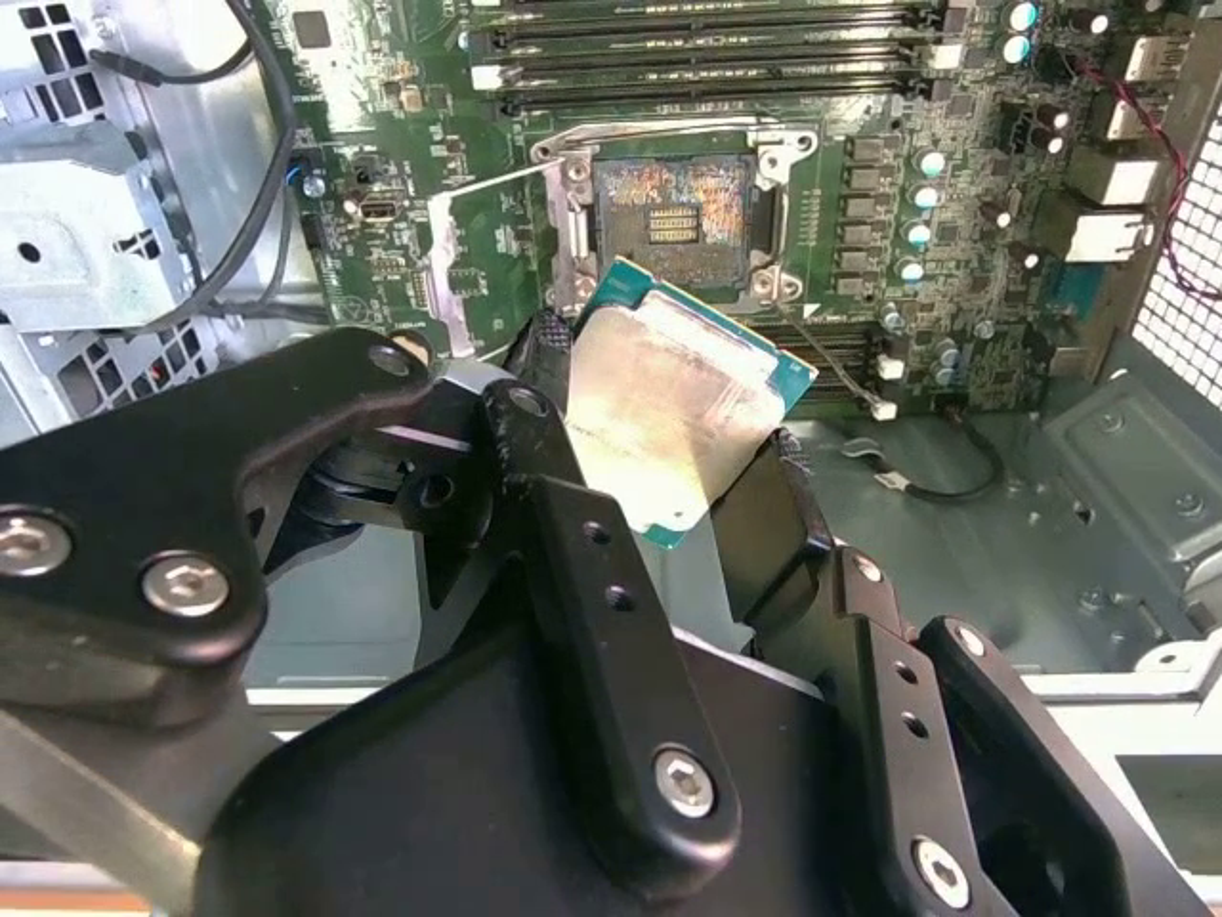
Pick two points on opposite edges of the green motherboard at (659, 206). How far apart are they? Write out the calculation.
Real span ≈ 30.1 cm
Opposite edges: (302, 206), (1144, 206)
Apparent span = 1144 − 302 = 842 px
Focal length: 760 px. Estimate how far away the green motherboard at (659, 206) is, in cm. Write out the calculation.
Distance from the camera = focal length × real span ÷ apparent span = 760 × 30.1 ÷ 842 = 27.2 cm
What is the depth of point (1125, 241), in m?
0.26
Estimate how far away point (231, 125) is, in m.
0.28
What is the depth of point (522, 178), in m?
0.28
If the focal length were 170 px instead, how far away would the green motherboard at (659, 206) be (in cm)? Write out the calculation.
Distance from the camera = focal length × real span ÷ apparent span = 170 × 30.1 ÷ 842 = 6.1 cm
